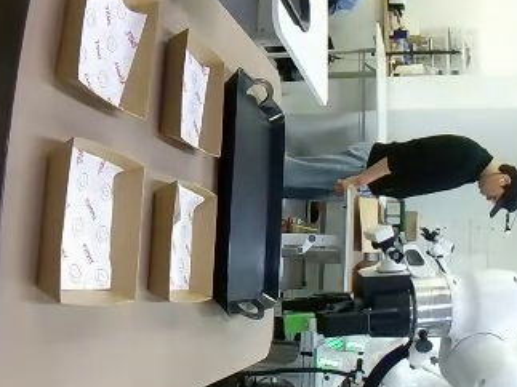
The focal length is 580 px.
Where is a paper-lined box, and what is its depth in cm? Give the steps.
Location: (90, 237)
Opposite edges: (84, 303), (99, 146)
Apparent span = √((99 − 84)² + (303 − 146)²) = 158 px
True span ≈ 15.5 cm
Depth = focal length × true span ÷ apparent span = 580 × 15.5 ÷ 158 = 56.9 cm
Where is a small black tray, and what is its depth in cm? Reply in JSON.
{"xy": [261, 125], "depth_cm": 106.2}
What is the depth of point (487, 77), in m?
4.064
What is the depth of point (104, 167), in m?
0.578
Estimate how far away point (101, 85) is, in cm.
56.0
